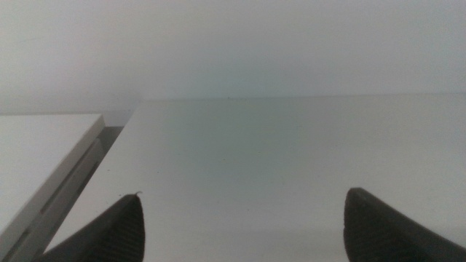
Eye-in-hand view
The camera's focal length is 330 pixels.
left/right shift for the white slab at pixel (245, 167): 1.3 centimeters to the right
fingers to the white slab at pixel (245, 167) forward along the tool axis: 29.0 centimeters
